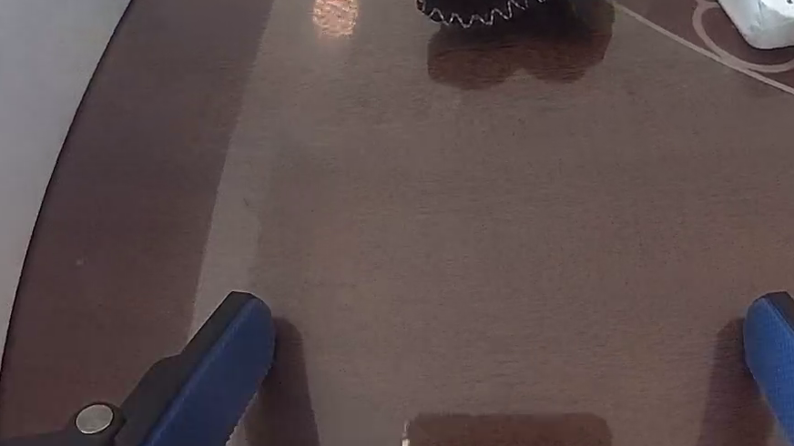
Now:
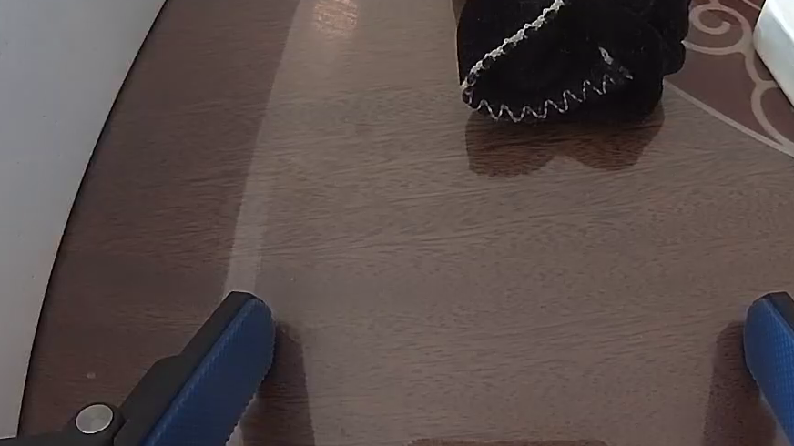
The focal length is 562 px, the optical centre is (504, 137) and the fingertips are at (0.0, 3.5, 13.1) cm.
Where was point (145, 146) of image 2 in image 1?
[126, 116]
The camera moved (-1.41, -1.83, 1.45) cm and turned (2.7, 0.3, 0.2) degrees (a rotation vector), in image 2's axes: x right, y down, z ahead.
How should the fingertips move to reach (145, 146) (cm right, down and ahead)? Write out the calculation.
In image 1: (126, 116)
Lens distortion: too large to triangulate
Depth by eye ≈ 14.2 cm
Right of the camera ≈ -10.6 cm
Down from the camera ≈ 0.3 cm
Offset = (right, down, depth) − fingertips = (-10.6, 0.3, 14.2) − (0.0, 3.5, 13.1) = (-10.6, -3.2, 1.1) cm
Between the fingers? no
